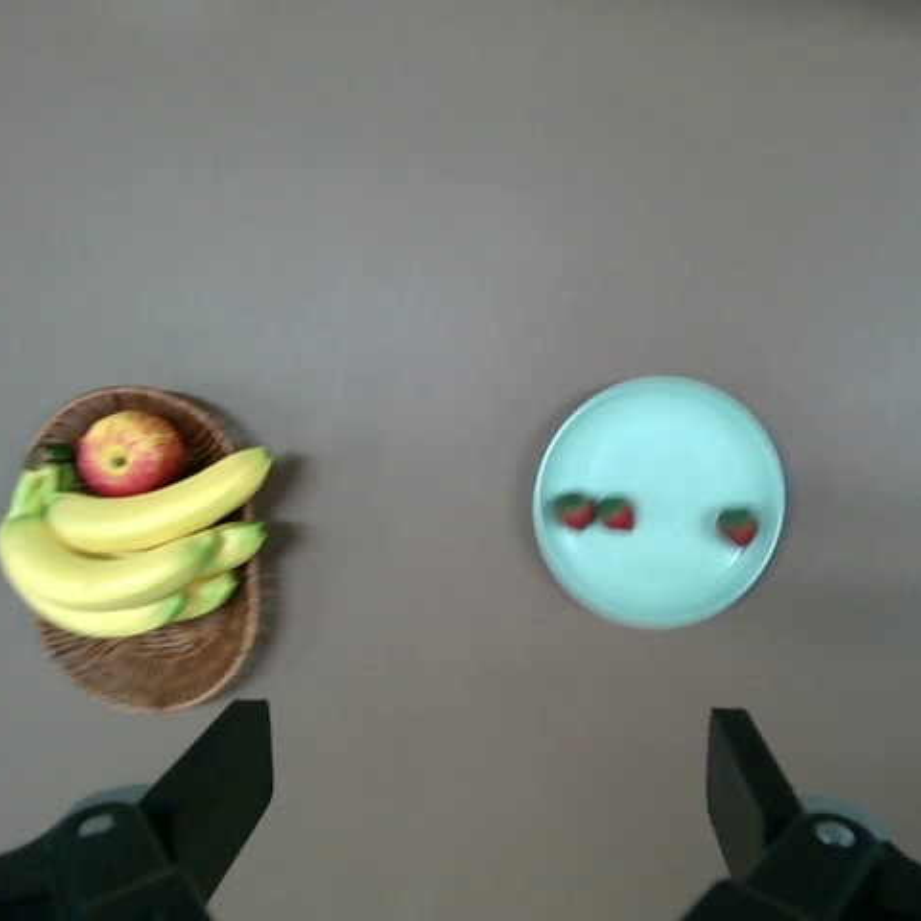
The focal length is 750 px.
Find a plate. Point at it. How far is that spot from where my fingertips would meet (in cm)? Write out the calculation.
Where the fingertips would meet: at (490, 750), depth ≈ 16.4 cm
Plate: at (670, 442), depth ≈ 61.3 cm
Forward = object depth − fingertip depth = 61.3 − 16.4 = 44.9 cm
Right of the fingertips ≈ 12.0 cm
Down from the fingertips ≈ -8.4 cm
Straight-line distance = √(forward² + right² + down²) = √(44.9² + 12.0² + (-8.4)²) = 47.2 cm
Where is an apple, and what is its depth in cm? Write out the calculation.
Position in the image: (129, 455)
Edge pixels: (131, 411), (131, 494)
Span in pixels = 494 − 411 = 83 px
Real span ≈ 6.5 cm
Distance = focal length × real span ÷ span in pixels = 750 × 6.5 ÷ 83 = 58.7 cm
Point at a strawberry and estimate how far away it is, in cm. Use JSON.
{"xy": [737, 522], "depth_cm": 60.0}
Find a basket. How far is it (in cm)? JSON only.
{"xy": [175, 666], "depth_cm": 65.2}
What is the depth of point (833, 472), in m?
0.611
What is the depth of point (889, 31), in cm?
57.9
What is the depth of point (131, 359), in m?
0.643
